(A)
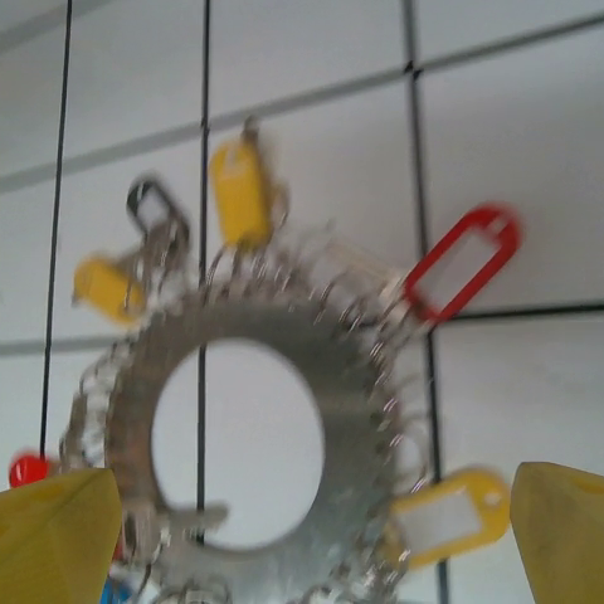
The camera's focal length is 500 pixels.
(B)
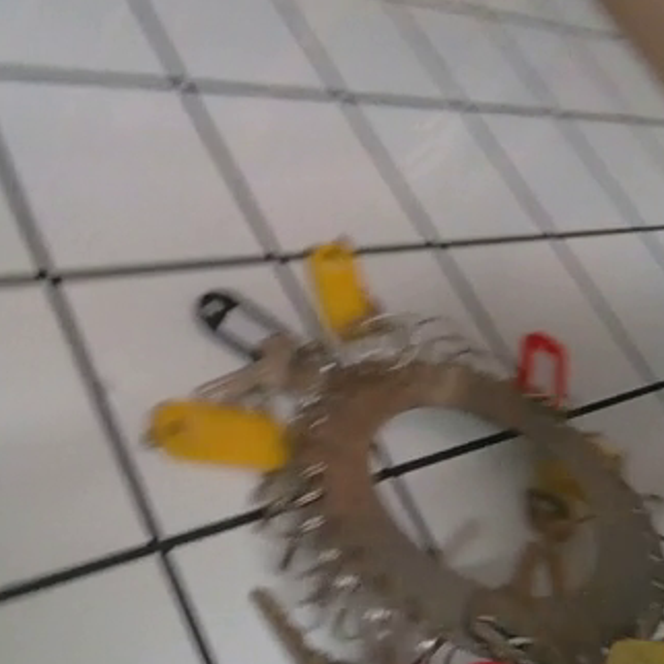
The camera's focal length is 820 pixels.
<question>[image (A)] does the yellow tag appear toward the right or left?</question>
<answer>left</answer>
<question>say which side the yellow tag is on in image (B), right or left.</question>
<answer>left</answer>
